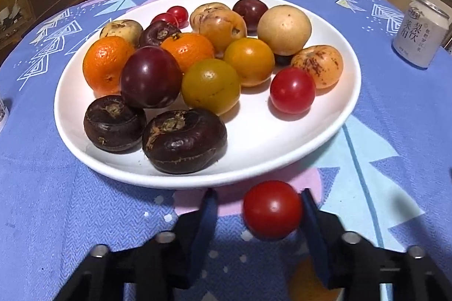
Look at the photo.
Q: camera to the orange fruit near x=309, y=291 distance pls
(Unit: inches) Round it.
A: 3 inches
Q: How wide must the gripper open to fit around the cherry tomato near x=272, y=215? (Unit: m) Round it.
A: 0.03 meters
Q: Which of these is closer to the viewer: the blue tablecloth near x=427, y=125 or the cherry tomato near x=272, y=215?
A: The cherry tomato
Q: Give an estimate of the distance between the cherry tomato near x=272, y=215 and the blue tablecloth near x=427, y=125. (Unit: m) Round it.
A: 0.19 meters
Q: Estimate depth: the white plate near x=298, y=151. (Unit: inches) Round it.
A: 4 inches
